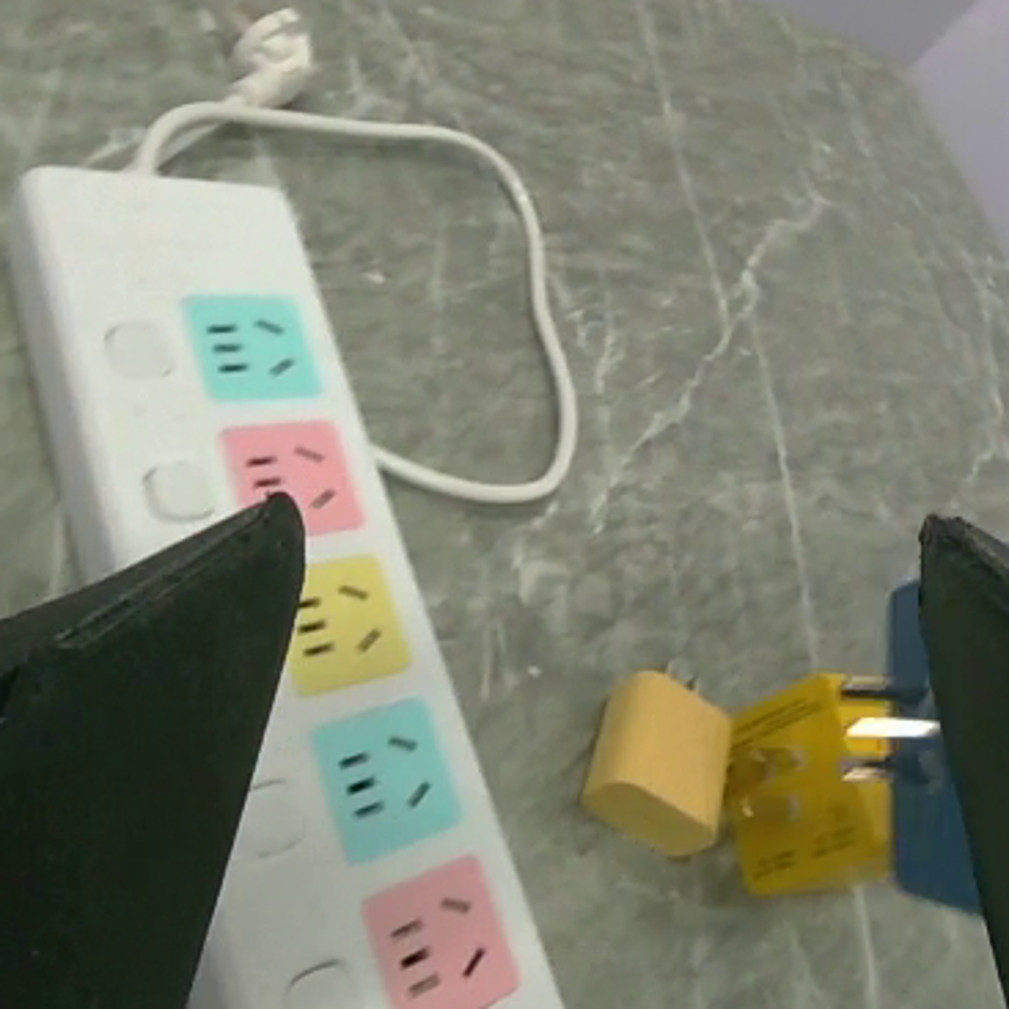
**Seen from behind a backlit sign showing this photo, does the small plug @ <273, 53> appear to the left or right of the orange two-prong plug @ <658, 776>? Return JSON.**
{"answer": "right"}

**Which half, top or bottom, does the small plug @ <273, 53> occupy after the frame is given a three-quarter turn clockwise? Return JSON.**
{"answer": "bottom"}

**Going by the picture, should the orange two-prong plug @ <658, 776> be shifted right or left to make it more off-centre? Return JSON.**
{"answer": "right"}

